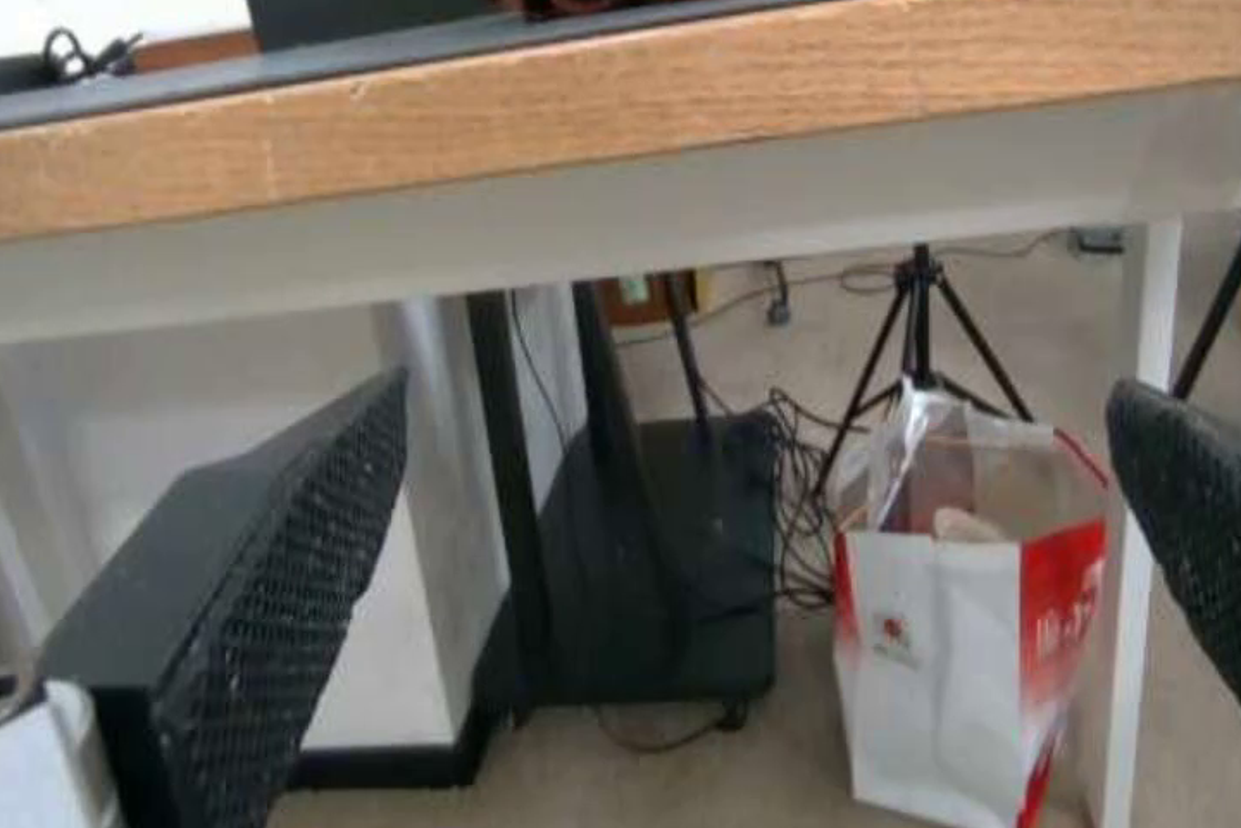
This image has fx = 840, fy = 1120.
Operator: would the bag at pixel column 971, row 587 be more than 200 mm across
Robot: Yes
